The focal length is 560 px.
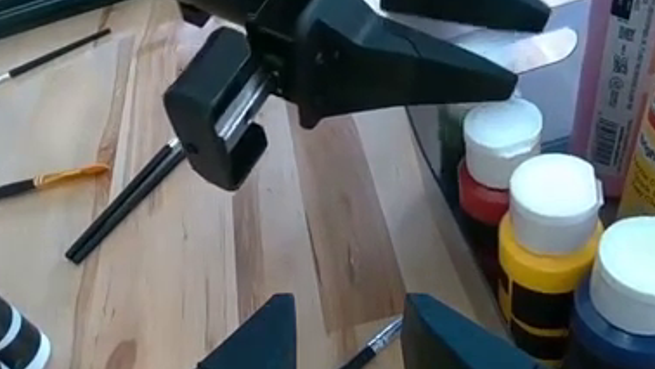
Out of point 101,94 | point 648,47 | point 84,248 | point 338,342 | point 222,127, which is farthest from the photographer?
point 101,94

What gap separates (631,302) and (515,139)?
0.07 m

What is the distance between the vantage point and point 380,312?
0.903 feet

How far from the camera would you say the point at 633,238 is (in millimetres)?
156

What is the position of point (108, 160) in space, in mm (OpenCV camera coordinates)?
(-161, -18, 408)

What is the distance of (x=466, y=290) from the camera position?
27.4 centimetres

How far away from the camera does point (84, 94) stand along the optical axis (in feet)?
1.58

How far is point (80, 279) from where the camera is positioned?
33.1 centimetres

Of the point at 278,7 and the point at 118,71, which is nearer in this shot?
the point at 278,7

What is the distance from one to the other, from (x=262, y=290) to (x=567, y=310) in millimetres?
157

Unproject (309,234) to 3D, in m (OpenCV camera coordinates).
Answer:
(-0.011, 0.029, 0.320)

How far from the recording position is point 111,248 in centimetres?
34.4

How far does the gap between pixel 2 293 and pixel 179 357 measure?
140 mm

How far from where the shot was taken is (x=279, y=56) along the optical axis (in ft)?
0.63

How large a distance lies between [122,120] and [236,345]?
39.9 cm

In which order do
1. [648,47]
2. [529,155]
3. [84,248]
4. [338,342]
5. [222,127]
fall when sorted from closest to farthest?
[222,127] < [529,155] < [648,47] < [338,342] < [84,248]

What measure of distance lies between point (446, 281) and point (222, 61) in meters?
0.16

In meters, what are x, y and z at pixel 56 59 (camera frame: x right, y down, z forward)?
(-0.263, -0.121, 0.538)

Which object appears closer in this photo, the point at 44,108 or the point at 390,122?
the point at 390,122

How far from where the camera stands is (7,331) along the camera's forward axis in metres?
0.27

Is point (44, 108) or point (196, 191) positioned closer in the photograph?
point (196, 191)

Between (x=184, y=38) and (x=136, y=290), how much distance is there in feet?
0.90

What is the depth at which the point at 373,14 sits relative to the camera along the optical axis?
0.20 m
